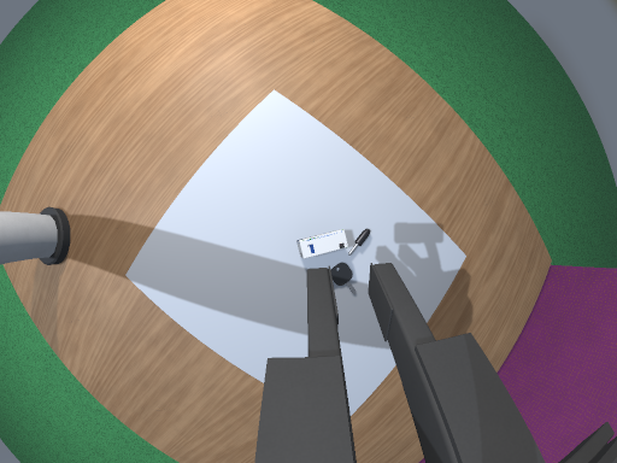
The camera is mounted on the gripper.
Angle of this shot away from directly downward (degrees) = 9
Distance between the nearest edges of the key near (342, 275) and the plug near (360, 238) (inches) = 0.4
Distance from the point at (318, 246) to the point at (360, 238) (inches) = 2.5
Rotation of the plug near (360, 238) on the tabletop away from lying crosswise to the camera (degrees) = 50
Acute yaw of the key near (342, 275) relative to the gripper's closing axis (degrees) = 58
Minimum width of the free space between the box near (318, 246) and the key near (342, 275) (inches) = 0.8
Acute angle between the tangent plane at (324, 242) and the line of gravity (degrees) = 89
